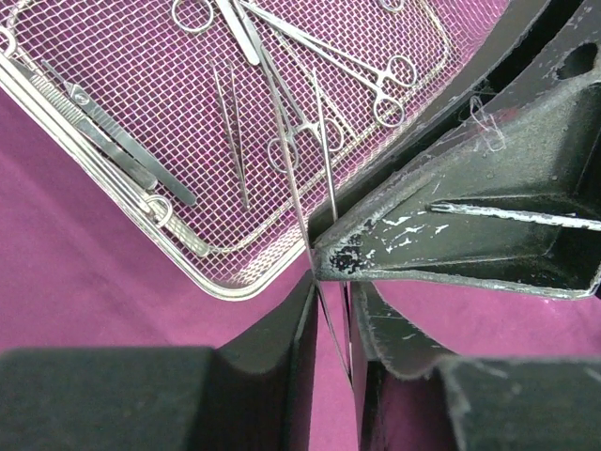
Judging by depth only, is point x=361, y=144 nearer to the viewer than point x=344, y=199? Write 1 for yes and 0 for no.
0
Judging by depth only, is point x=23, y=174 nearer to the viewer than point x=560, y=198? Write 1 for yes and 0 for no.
0
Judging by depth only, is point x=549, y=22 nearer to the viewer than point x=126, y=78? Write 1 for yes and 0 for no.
1
